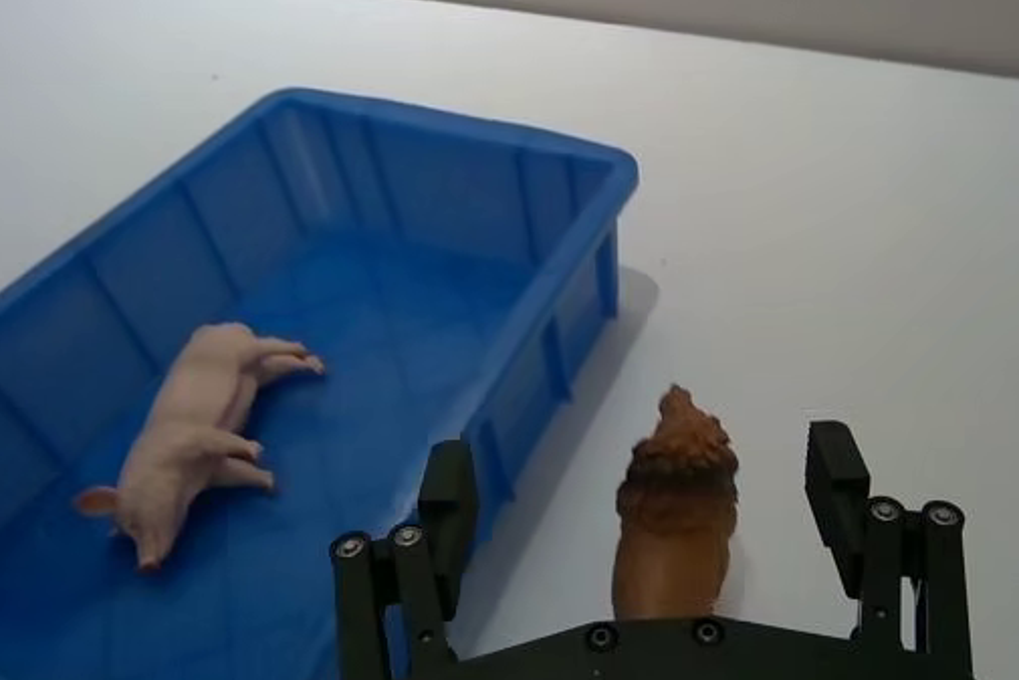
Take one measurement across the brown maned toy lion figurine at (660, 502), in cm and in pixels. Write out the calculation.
Real span ≈ 3.3 cm
Edge pixels: (616, 500), (735, 506)
Apparent span = √((735 − 616)² + (506 − 500)²) = 119 px
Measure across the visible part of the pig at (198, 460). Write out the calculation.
Real span ≈ 8.6 cm
Edge pixels: (135, 554), (279, 340)
Apparent span = √((279 − 135)² + (554 − 340)²) = 258 px
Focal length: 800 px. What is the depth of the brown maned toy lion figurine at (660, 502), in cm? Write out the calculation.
Depth = focal length × real span ÷ apparent span = 800 × 3.3 ÷ 119 = 22.2 cm
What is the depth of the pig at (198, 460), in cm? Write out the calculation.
Depth = focal length × real span ÷ apparent span = 800 × 8.6 ÷ 258 = 26.7 cm
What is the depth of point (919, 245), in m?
0.369
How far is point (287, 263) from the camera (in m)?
0.367
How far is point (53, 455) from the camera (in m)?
0.283
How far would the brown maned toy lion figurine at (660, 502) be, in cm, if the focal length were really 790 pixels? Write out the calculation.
Depth = focal length × real span ÷ apparent span = 790 × 3.3 ÷ 119 = 21.9 cm
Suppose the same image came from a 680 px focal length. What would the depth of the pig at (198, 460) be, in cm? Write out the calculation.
Depth = focal length × real span ÷ apparent span = 680 × 8.6 ÷ 258 = 22.7 cm
